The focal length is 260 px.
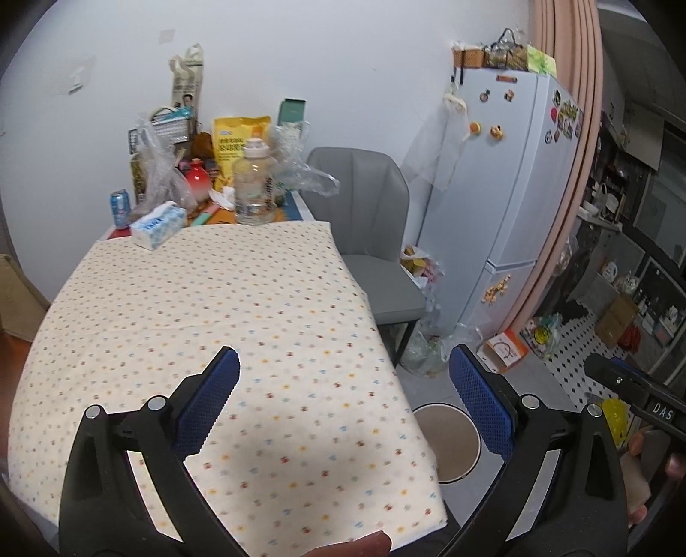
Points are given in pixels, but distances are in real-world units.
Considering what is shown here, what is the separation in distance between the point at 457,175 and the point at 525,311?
894 millimetres

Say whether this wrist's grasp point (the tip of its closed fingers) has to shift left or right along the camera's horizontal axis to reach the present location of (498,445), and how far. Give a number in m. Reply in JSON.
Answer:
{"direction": "right", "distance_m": 0.051}

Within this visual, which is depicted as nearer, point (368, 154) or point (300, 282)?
point (300, 282)

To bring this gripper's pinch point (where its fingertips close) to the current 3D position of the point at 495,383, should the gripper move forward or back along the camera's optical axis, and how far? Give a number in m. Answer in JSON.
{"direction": "back", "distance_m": 0.053}

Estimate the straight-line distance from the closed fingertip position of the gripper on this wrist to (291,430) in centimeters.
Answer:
20.9

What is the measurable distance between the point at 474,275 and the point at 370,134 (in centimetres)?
80.3

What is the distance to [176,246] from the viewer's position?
1.781 feet

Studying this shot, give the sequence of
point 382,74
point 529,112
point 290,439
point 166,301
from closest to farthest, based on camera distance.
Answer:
point 290,439, point 166,301, point 529,112, point 382,74

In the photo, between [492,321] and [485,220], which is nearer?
[485,220]

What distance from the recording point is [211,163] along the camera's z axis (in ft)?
2.751

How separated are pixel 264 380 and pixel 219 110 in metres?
1.013

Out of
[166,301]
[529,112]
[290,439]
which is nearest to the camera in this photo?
[290,439]

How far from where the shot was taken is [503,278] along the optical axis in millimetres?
1073

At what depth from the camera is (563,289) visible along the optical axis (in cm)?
144.1

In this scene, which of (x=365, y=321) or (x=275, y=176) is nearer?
(x=365, y=321)

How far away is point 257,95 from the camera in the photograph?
83.1 centimetres

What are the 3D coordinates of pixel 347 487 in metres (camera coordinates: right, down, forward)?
(0.005, 0.229, 0.215)

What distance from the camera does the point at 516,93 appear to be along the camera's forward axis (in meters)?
0.684

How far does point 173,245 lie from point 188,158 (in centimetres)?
47.2

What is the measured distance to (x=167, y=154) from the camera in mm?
590

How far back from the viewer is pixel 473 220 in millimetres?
1078

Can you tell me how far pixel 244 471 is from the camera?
0.697ft

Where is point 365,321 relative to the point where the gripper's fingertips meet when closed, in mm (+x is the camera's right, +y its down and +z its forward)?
(37, 44, 306)

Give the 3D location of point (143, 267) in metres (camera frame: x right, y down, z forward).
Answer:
(-0.440, -0.017, 0.461)

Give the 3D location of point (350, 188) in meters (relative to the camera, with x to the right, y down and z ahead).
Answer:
(0.031, -0.369, 1.087)

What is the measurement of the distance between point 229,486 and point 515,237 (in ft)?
3.901

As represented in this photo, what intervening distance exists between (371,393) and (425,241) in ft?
4.042
